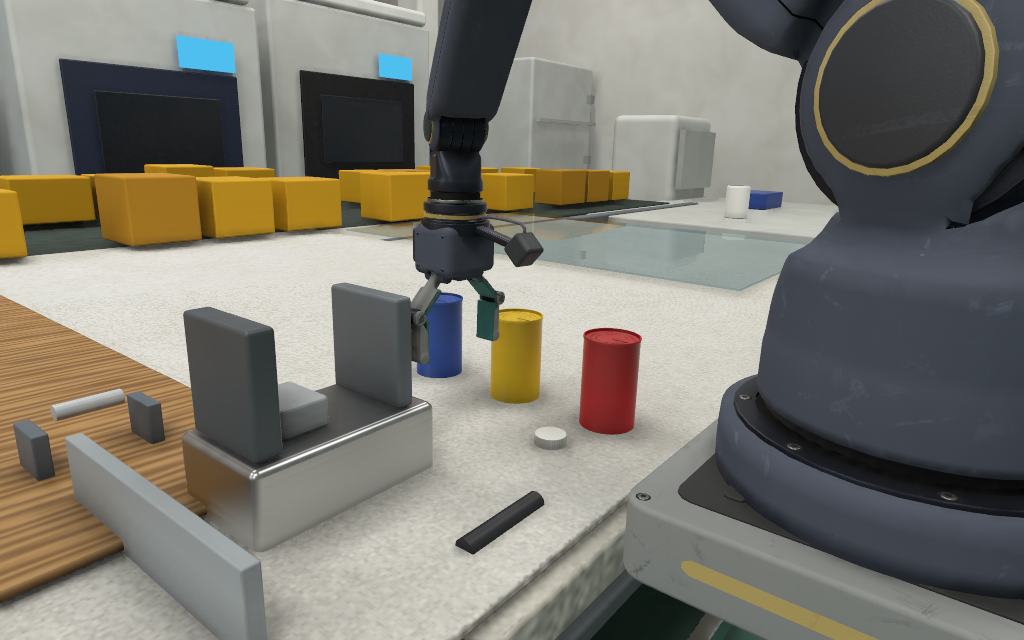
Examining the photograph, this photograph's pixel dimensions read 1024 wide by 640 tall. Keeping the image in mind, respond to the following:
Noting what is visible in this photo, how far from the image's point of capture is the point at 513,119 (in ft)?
19.953

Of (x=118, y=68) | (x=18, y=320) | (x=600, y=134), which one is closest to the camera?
(x=18, y=320)

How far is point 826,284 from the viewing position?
0.203 meters

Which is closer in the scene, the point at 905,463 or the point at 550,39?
the point at 905,463

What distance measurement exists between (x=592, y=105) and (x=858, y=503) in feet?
23.169

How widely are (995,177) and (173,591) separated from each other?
1.719ft

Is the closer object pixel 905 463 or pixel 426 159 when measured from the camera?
pixel 905 463

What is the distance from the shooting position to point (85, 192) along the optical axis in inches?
93.46

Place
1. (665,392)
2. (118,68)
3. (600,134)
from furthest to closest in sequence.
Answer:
(600,134)
(118,68)
(665,392)

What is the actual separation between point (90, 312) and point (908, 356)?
1.360 metres

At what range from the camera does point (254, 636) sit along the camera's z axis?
0.403m

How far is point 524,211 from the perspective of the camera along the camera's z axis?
3.416m

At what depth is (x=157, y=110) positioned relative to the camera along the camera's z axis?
12.661 ft

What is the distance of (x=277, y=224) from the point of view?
2301 mm

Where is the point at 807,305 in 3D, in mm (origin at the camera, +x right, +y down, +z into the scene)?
(97, -5, 211)

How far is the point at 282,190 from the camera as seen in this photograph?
2243 millimetres

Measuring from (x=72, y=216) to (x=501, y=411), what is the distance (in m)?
2.272

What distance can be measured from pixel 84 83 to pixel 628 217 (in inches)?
120.55

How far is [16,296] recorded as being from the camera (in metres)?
1.309

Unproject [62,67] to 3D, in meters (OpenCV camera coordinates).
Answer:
(-2.409, -1.353, 3.465)

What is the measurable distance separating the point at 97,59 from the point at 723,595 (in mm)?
4425

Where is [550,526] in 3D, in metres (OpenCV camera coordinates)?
(0.034, 0.180, 0.564)

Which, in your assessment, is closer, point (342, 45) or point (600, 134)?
point (342, 45)
